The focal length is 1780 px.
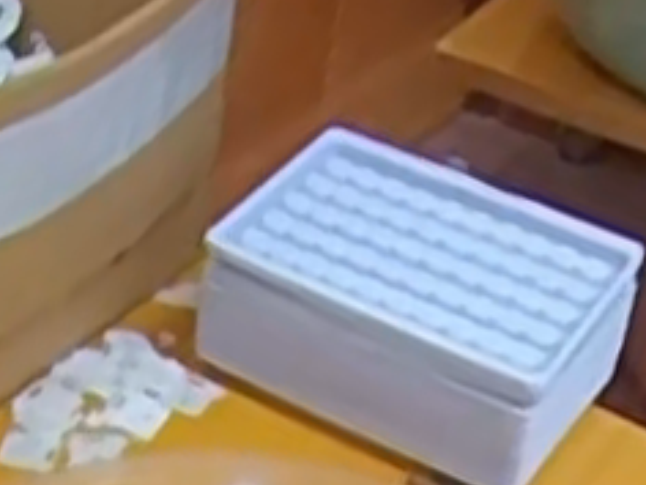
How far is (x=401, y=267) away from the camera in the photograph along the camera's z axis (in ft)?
2.109

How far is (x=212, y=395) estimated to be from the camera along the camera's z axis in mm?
649

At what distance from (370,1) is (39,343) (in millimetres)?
880

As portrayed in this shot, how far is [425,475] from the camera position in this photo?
0.627m

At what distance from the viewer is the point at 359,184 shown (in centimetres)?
67.5

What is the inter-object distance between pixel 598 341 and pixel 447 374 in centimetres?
6.7

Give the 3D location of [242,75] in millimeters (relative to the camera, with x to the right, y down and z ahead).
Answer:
(-66, -135, 1442)

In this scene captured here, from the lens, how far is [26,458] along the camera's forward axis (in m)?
0.610

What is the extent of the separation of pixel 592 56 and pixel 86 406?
34.0cm

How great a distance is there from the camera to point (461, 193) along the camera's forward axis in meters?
0.675

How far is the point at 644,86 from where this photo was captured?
33.48 inches

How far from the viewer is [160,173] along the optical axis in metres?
0.655

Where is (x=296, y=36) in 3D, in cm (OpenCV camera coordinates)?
(-2.1, -16.5, 143.3)

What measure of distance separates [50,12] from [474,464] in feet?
0.818

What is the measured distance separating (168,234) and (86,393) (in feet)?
0.249

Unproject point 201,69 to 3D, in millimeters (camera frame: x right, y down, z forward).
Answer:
(-45, -63, 649)

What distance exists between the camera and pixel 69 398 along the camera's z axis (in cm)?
63.1
